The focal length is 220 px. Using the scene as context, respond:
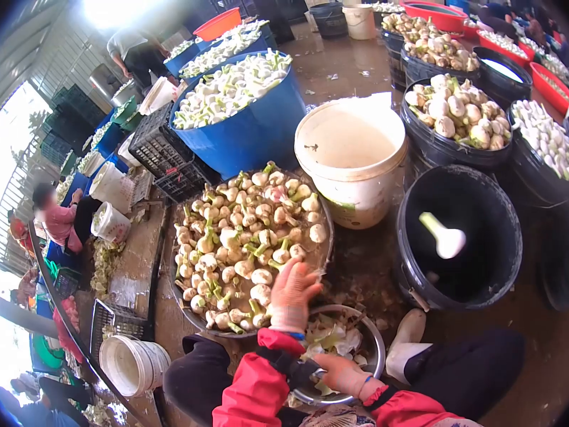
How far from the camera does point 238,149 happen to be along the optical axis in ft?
3.027

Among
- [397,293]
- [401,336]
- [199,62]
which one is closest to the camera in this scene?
[401,336]

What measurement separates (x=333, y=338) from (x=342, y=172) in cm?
43.7

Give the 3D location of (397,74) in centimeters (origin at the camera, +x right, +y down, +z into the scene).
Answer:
(67.0, -83.7, 99.3)

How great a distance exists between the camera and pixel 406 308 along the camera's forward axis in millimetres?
602

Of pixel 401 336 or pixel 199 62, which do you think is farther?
pixel 199 62

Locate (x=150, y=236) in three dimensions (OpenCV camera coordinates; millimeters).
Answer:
(-873, 146, 1238)

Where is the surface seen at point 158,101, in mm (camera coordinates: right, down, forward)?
(-826, -735, 1132)

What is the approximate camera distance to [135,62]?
173.2 centimetres

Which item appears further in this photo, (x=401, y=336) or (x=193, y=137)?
(x=193, y=137)

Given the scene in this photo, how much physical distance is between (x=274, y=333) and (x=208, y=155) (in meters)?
0.788

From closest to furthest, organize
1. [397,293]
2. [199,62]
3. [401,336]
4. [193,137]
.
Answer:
[401,336] → [397,293] → [193,137] → [199,62]

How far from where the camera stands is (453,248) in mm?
290

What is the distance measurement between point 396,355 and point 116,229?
1765mm

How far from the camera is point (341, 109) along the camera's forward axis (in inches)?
25.28

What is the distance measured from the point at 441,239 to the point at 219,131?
774mm

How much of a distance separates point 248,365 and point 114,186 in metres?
1.744

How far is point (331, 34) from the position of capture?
1.840 meters

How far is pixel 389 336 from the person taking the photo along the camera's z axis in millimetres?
560

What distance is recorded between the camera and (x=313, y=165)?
0.557 metres

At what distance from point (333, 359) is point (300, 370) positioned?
0.105 metres

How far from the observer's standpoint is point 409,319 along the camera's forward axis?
540 mm

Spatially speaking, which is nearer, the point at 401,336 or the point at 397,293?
the point at 401,336
